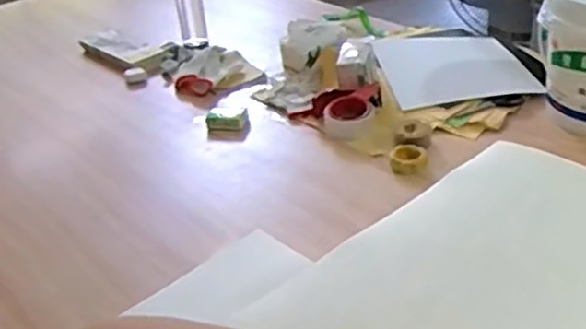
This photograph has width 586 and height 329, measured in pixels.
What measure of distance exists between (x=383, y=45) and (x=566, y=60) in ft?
1.27

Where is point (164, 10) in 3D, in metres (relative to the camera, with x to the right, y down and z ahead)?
(-0.317, -0.382, 1.694)

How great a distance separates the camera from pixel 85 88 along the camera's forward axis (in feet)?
5.23

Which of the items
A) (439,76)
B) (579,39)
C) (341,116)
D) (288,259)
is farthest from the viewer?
(439,76)

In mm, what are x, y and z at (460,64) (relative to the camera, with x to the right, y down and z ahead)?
(372, -223, 1480)

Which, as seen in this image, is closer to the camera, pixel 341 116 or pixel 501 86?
pixel 341 116

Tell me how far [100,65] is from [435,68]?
800mm

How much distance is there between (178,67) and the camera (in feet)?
5.23

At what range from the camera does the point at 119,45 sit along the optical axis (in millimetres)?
1819

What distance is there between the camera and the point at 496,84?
1481mm

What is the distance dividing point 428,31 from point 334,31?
0.756ft

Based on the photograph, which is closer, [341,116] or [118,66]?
[341,116]

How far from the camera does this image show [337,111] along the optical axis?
4.284 ft

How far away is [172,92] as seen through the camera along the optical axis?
154.9 cm

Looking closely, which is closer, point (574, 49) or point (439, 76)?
point (574, 49)

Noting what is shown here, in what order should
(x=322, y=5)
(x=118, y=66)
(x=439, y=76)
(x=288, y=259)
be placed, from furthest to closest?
1. (x=322, y=5)
2. (x=118, y=66)
3. (x=439, y=76)
4. (x=288, y=259)

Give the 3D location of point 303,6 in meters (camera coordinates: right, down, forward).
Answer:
(0.035, -0.524, 2.240)

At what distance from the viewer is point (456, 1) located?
9.270ft

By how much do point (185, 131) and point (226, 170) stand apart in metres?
0.19

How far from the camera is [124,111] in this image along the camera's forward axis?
157.1 cm

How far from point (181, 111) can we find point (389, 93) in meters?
0.48

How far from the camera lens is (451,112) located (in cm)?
130.5

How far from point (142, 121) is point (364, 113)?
0.54m
